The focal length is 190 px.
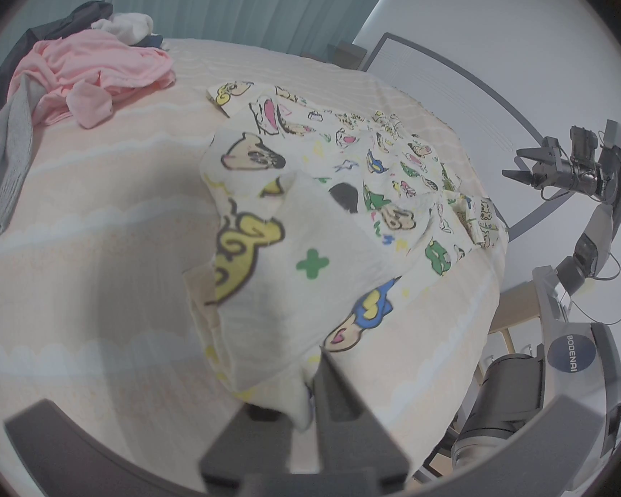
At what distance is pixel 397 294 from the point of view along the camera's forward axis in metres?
0.130

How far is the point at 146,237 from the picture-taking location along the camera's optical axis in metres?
0.080

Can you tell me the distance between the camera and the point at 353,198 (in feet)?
0.448

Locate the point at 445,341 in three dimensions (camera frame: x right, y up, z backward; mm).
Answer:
(119, -80, -132)

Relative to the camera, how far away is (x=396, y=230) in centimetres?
11.5

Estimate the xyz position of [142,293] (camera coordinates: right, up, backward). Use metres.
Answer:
(-0.079, -0.021, -0.067)

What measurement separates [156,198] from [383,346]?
170mm

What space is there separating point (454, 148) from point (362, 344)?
83.2 cm

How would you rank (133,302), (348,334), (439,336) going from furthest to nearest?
(439,336)
(348,334)
(133,302)

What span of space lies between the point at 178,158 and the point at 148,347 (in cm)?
12.9

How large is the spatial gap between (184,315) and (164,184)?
87 mm

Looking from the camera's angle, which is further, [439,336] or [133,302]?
[439,336]

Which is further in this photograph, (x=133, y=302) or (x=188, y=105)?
(x=188, y=105)

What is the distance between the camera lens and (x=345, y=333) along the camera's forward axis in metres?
0.099

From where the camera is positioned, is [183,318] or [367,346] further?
[367,346]

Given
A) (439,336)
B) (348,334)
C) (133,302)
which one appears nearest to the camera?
(133,302)

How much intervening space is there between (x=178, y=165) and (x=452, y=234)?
1.019ft

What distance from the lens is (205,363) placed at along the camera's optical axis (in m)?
0.065

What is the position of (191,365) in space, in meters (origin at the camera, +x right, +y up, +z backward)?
(-0.051, -0.050, -0.062)

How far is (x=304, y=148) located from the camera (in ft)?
0.506

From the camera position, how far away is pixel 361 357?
96 millimetres

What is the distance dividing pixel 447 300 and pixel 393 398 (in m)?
0.118

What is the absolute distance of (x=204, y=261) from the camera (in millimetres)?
88
